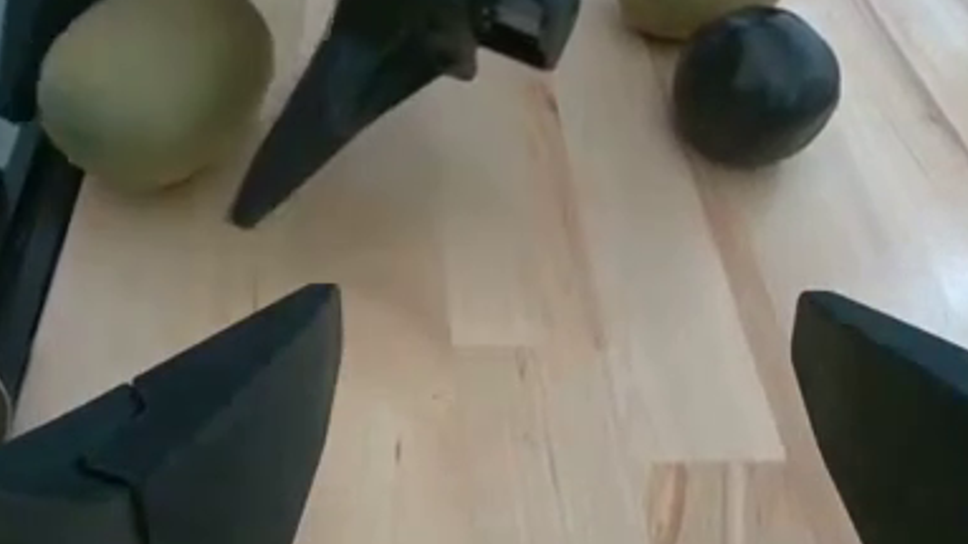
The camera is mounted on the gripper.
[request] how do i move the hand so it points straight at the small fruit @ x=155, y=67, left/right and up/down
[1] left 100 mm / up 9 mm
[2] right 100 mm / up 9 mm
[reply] 1
